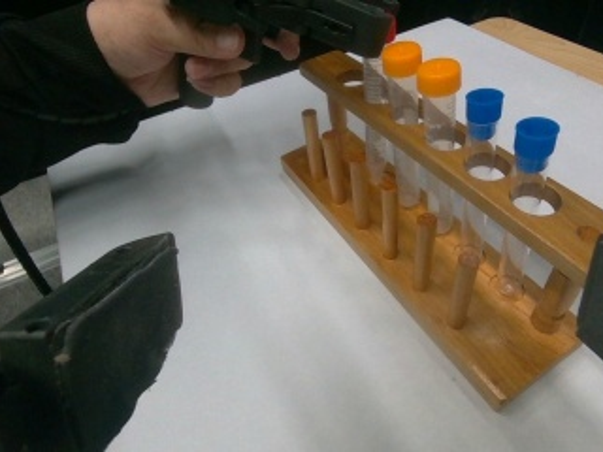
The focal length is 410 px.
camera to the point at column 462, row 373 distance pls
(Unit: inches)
8.3 inches

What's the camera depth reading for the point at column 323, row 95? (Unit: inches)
17.0 inches

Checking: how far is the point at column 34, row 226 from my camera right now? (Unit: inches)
55.9 inches

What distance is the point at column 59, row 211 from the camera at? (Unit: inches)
14.3 inches

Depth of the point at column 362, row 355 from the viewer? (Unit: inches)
9.1 inches

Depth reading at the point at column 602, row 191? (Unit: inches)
11.2 inches

